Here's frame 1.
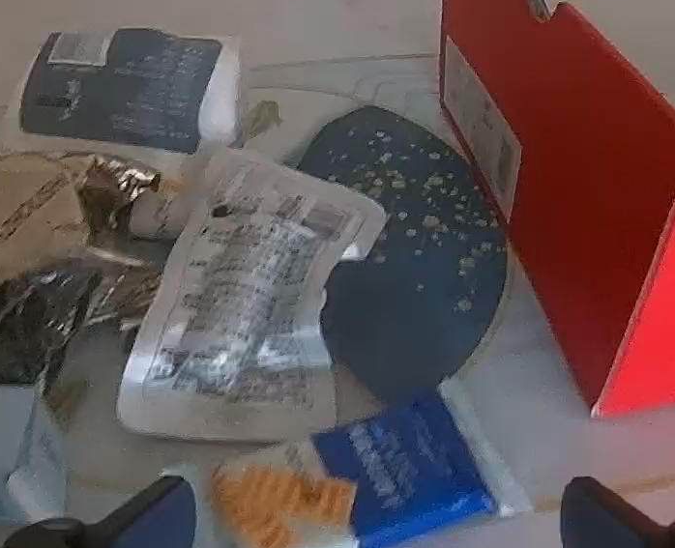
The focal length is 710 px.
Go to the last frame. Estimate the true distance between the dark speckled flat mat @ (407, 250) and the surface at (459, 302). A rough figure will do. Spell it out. three centimetres
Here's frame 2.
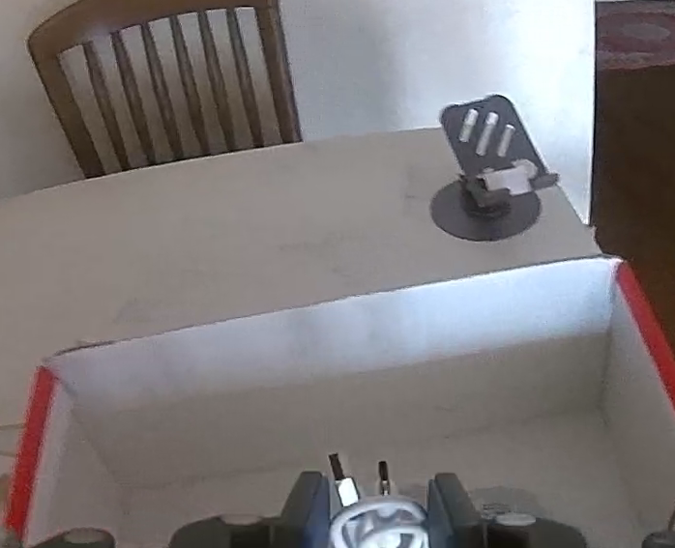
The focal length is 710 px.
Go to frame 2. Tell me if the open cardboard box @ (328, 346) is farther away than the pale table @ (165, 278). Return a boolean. false
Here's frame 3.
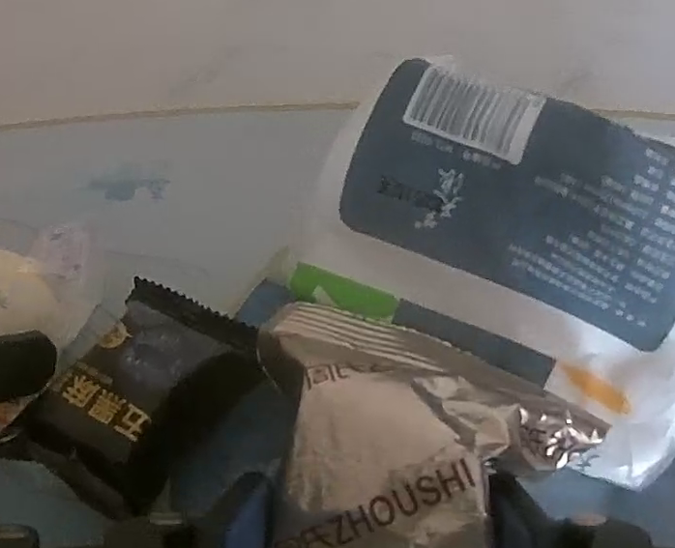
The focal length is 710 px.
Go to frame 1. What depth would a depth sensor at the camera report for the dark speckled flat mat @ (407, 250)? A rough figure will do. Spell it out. twenty-nine centimetres
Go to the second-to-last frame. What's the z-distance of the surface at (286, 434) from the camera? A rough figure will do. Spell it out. thirty-seven centimetres
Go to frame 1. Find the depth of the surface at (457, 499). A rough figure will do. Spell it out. nineteen centimetres
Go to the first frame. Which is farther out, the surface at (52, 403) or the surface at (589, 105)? the surface at (52, 403)
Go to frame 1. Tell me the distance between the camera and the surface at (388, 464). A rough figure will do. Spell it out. twenty centimetres
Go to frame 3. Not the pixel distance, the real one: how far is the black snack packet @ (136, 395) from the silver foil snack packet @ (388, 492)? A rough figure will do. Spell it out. eight centimetres
